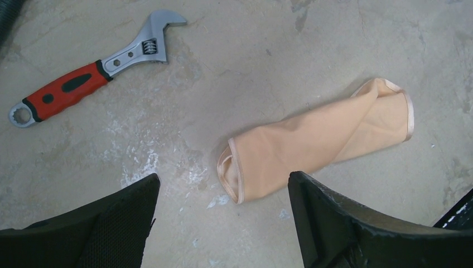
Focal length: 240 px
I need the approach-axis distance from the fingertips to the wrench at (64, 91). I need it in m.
Approx. 0.162 m

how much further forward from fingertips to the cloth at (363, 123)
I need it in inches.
Approx. 5.9 in

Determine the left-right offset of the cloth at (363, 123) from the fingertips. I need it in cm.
17.6 cm right

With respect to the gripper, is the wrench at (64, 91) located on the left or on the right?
Left

